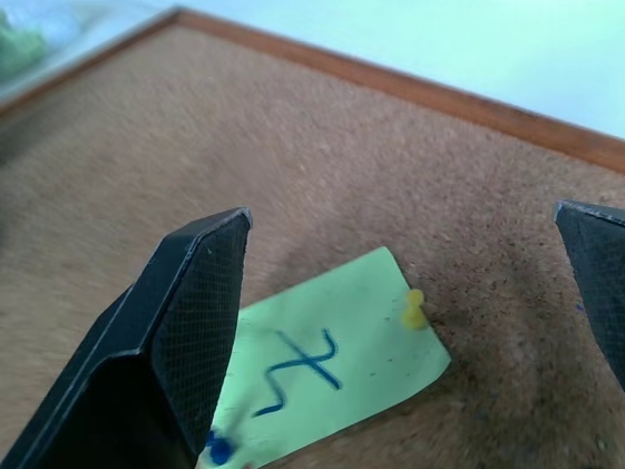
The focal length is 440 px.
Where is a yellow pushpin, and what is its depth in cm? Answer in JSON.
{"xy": [414, 309], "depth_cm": 14.4}
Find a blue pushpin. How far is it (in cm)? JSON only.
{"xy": [220, 448], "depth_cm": 12.1}
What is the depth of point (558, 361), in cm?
12.9
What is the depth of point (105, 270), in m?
0.170
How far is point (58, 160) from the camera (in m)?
0.223
